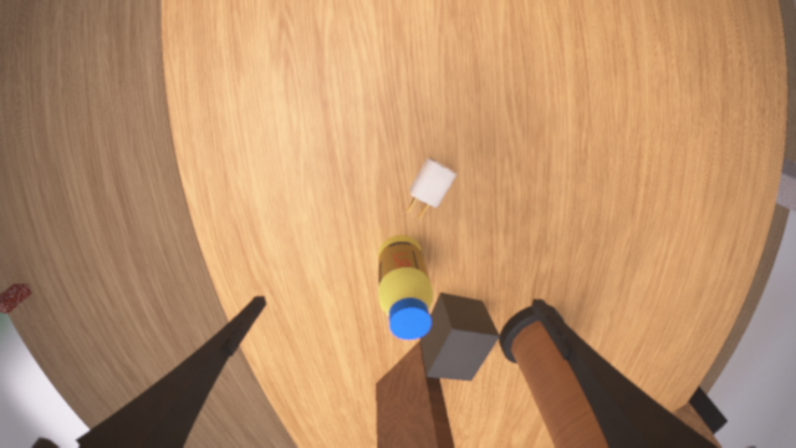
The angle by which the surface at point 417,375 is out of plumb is 0°.
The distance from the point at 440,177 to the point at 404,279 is 3.7 inches.
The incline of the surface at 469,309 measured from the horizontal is 90°.
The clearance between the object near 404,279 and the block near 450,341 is 1.7 inches.
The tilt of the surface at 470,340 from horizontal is 0°.
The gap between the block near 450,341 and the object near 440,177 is 3.7 inches.
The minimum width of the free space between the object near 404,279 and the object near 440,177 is 1.0 inches.
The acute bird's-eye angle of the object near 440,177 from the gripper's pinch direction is 62°.
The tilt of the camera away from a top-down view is 22°.
